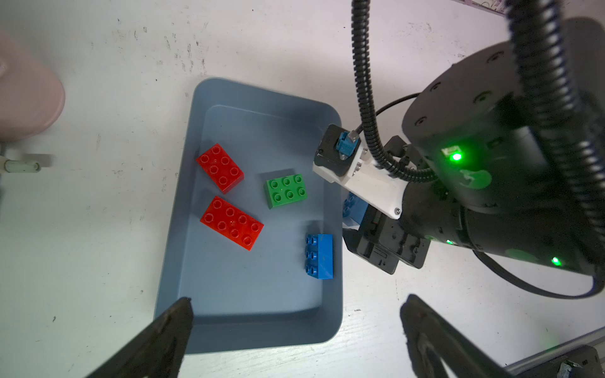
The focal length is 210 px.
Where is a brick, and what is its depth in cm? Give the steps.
Location: (230, 222)
Edges: (207, 208), (257, 238)
Apparent size = √((257 - 207)² + (238 - 208)²) = 58 px
Actual size ≈ 6.4 cm
Depth = focal length × actual size / apparent size = 210 × 6.4 / 58 = 23.2 cm
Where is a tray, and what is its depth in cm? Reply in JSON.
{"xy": [262, 334], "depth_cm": 22.7}
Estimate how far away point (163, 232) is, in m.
0.24
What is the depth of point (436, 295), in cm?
32.2
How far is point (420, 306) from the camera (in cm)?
8.4
